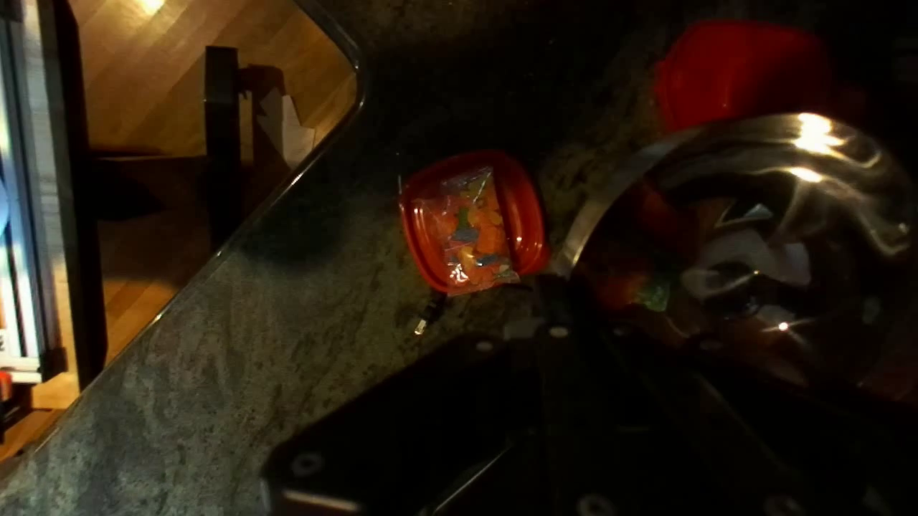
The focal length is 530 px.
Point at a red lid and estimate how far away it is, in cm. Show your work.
Location: (744, 69)
Opposite edges: (656, 80), (828, 57)
Size in pixels = √((828 − 656)² + (80 − 57)²) = 174 px
True size ≈ 17.9 cm
Depth = focal length × true size / size in pixels = 530 × 17.9 / 174 = 54.5 cm
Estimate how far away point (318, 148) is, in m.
0.60
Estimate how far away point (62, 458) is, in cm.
65.8
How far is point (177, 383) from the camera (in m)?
0.64
